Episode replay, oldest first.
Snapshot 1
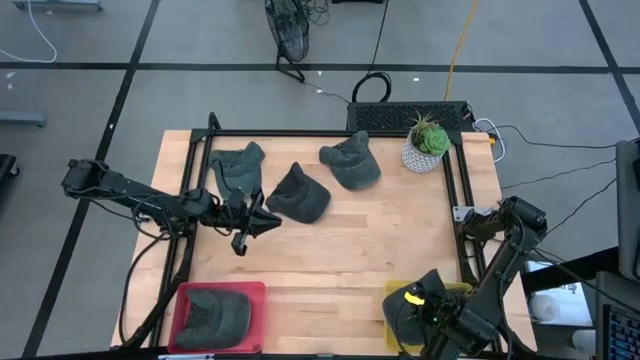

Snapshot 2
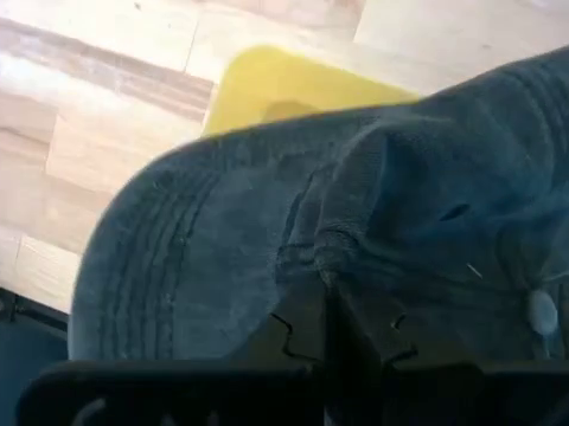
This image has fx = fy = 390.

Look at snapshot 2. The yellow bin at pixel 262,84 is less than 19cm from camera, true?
no

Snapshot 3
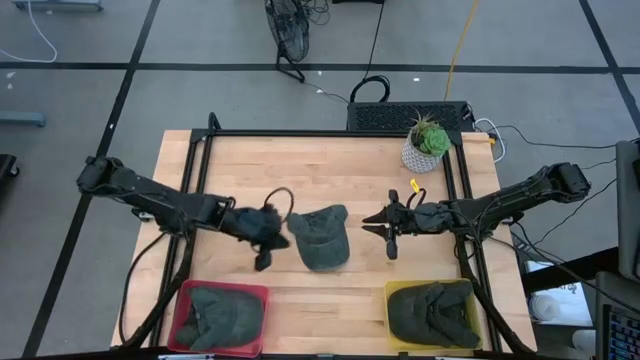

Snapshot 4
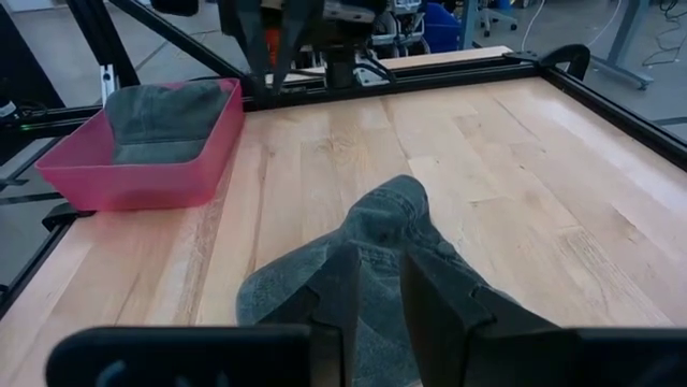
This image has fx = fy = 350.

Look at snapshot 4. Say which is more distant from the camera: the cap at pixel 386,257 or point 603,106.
point 603,106

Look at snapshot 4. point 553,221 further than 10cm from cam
yes

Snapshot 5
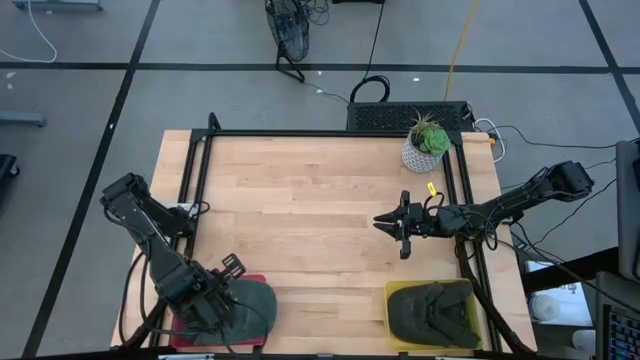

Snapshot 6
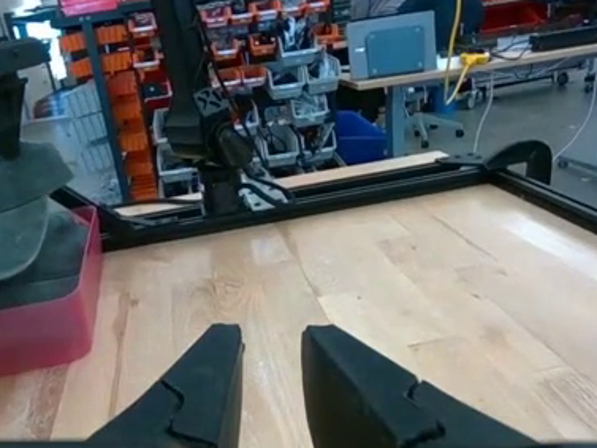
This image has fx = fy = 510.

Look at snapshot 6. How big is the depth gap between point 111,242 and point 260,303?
~15.0cm

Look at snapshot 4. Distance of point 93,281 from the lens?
~34.4cm

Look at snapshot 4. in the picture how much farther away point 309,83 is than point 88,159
~20.6cm

